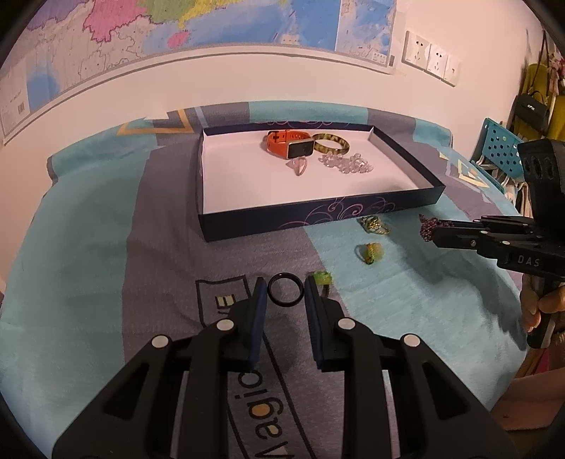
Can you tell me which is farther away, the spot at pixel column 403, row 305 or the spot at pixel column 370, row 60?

The spot at pixel column 370, row 60

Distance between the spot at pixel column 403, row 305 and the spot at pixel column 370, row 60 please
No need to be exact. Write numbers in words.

Four hundred fifty-three millimetres

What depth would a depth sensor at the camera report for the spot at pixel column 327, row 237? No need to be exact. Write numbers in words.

One hundred ninety-five millimetres

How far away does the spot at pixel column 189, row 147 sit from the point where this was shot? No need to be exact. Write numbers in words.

Two hundred eighty-nine millimetres

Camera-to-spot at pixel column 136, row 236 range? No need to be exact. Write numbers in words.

One hundred seventy-three millimetres

